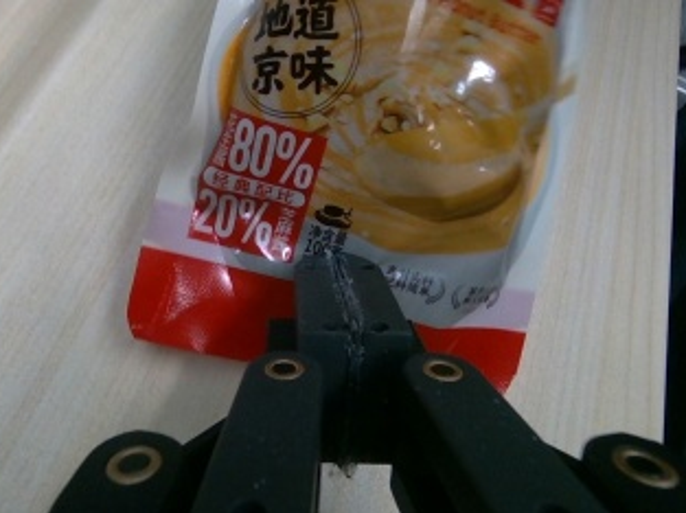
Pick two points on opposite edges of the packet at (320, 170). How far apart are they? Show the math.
True span ≈ 8.8 cm
Endpoints: (178, 155), (544, 195)
Apparent span = √((544 − 178)² + (195 − 155)²) = 368 px
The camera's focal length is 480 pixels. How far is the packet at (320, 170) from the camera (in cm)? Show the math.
Distance from the camera = focal length × true span / apparent span = 480 × 8.8 / 368 = 11.5 cm
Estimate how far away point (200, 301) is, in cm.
10.8
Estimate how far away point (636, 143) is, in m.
0.16
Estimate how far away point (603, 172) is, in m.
0.15
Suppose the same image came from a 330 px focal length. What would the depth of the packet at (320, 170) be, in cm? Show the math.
Distance from the camera = focal length × true span / apparent span = 330 × 8.8 / 368 = 7.9 cm
